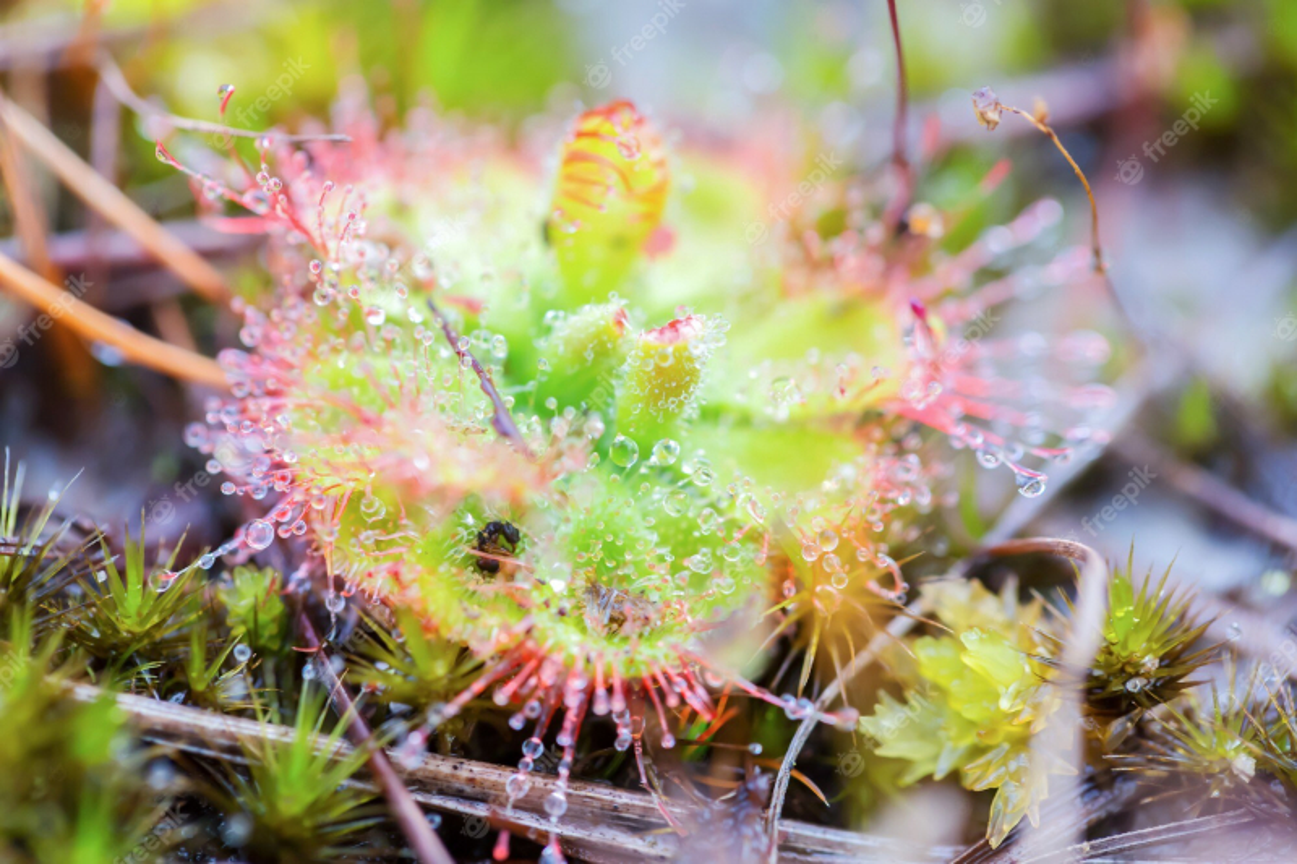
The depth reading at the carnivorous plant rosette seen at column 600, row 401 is 3.8 centimeters.
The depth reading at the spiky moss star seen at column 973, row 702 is 3.7 centimeters.
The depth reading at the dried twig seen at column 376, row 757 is 3.4 centimeters.
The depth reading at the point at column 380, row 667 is 3.6 centimeters.
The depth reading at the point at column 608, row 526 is 3.6 centimeters.
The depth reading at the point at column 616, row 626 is 3.5 centimeters.
